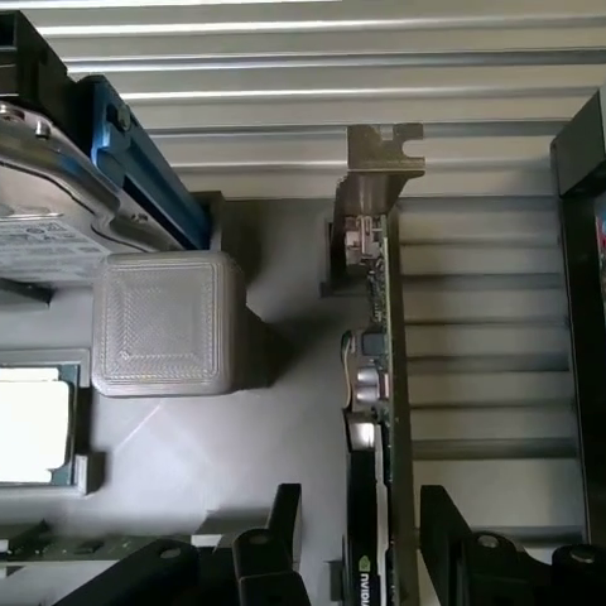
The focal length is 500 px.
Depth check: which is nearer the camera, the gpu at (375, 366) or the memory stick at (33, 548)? The gpu is closer to the camera.
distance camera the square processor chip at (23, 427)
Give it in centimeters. Somewhere near 21.7 centimeters.
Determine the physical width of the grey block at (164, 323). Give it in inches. That'd be about 1.2 inches.
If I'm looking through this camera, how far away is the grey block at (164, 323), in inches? It's about 3.7 inches away.
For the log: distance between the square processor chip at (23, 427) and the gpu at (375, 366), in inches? 6.4 inches or so.
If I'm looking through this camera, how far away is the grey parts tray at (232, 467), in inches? About 9.0 inches.
